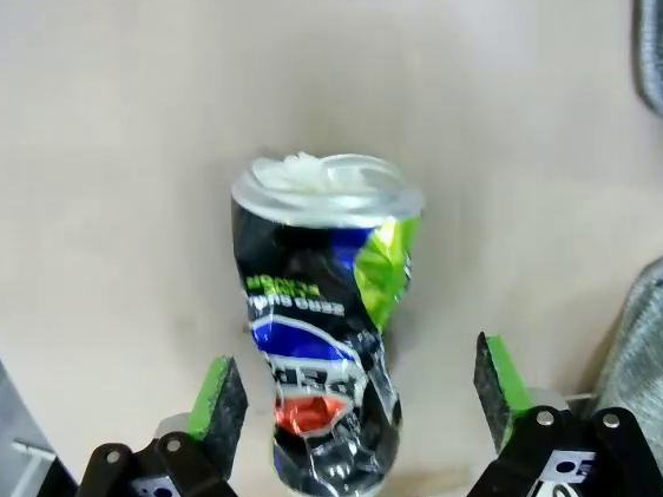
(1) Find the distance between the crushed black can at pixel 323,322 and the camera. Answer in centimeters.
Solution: Approx. 12.2 cm
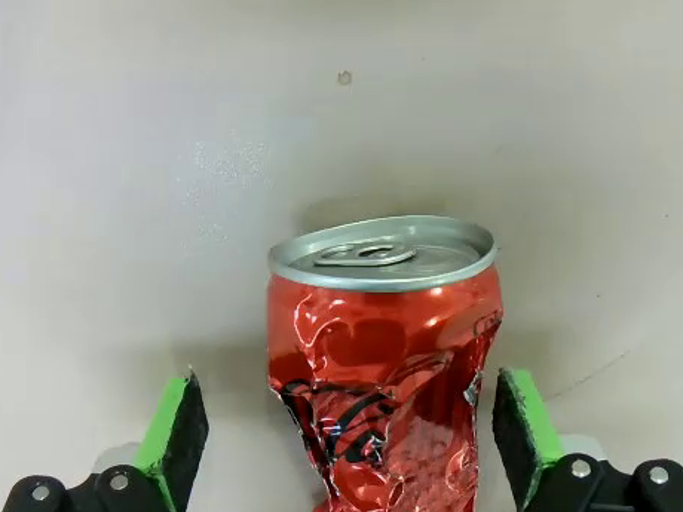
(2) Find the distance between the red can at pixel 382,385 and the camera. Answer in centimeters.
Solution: Approx. 10.8 cm
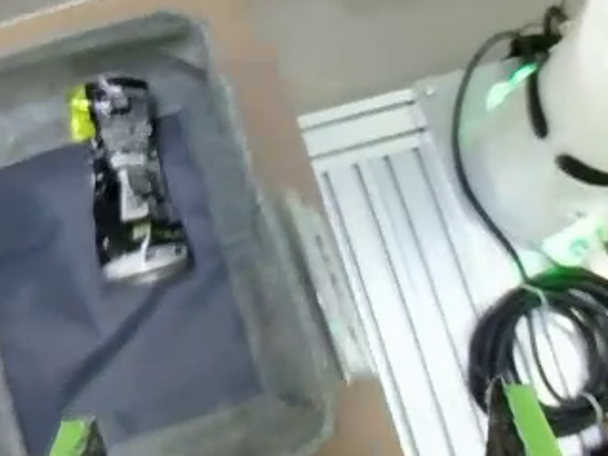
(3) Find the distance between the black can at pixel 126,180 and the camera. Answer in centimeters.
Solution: Approx. 40.9 cm
